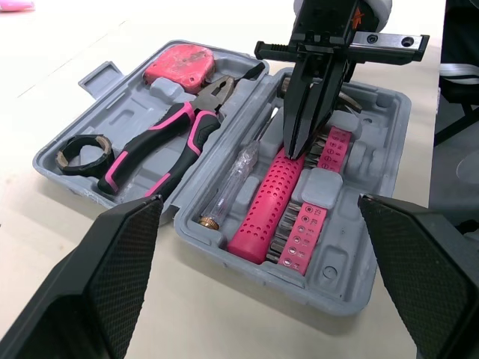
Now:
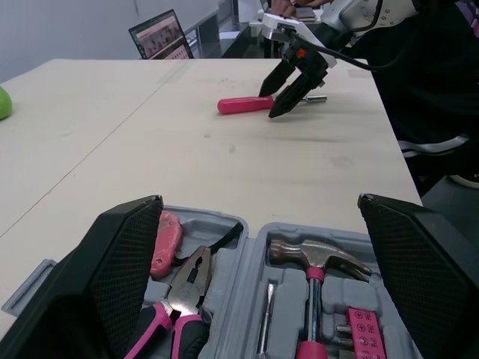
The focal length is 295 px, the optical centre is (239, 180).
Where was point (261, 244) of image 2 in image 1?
[276, 79]
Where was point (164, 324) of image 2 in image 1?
[189, 113]
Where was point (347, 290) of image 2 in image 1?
[336, 117]
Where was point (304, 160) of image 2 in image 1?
hidden
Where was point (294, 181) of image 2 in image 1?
hidden
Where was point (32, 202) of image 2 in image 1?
[97, 37]
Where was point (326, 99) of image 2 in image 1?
out of view
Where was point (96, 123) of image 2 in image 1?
out of view
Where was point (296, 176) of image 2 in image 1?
hidden
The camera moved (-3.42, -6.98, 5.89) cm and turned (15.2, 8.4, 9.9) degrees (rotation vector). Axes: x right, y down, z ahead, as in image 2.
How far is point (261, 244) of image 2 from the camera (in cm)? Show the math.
Same point in image 1: (276, 79)
Lens distortion: small
With the camera's turn undone = (276, 79) rotated by (-15.2, -8.4, -9.9) degrees = (221, 160)
Disparity in y = 160 − 244 = -84 px
Pixels from centre = 160 − 180 = -20 px
Depth = (focal length × move down − pixels from centre × move ahead) ÷ disparity = (295 × (-6.98) − (-20) × 5.89) ÷ (-84) = (-2059.1 − (-117.8)) ÷ (-84) = -1941.3 ÷ (-84) = 23.1 cm
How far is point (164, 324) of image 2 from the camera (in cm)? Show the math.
Same point in image 1: (189, 113)
Lens distortion: small
With the camera's turn undone = (189, 113) rotated by (-15.2, -8.4, -9.9) degrees = (140, 205)
Disparity in y = 205 − 324 = -119 px
Pixels from centre = 205 − 180 = 25 px
Depth = (focal length × move down − pixels from centre × move ahead) ÷ disparity = (295 × (-6.98) − 25 × 5.89) ÷ (-119) = (-2059.1 − 147.25) ÷ (-119) = -2206.35 ÷ (-119) = 18.5 cm
